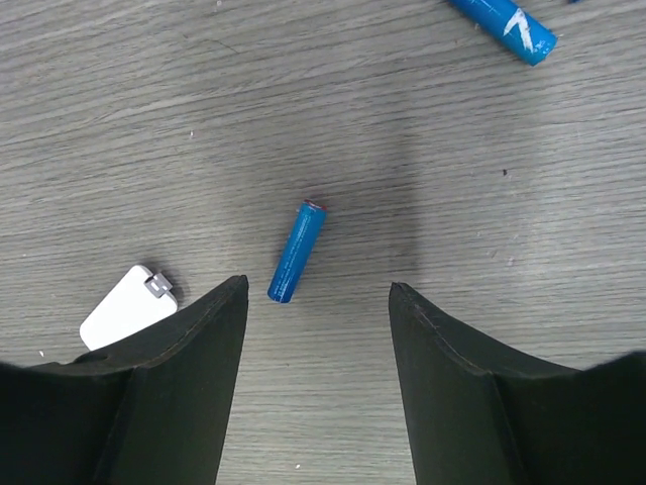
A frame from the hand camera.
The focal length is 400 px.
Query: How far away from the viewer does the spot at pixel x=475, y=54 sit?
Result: 13.3 cm
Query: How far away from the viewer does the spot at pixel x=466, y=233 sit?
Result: 14.9 cm
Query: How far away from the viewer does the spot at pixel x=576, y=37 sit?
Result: 12.6 cm
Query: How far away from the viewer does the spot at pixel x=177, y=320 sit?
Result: 10.0 cm
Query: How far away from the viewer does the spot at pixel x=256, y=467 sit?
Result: 19.6 cm
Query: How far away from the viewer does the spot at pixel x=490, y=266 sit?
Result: 15.0 cm
